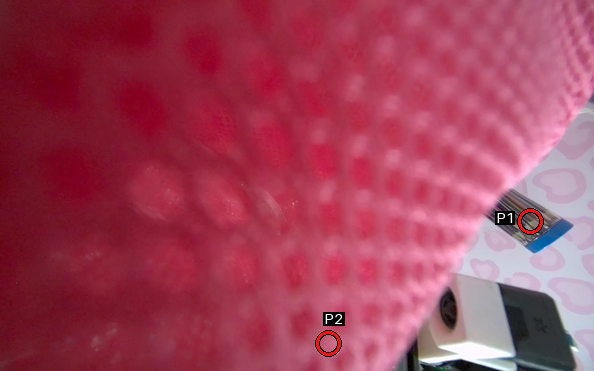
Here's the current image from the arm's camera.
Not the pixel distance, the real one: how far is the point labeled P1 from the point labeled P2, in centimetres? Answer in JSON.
{"estimate_cm": 49}
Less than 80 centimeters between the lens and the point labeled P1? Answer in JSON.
{"estimate": true}
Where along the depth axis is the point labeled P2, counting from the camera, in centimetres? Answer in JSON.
{"estimate_cm": 7}
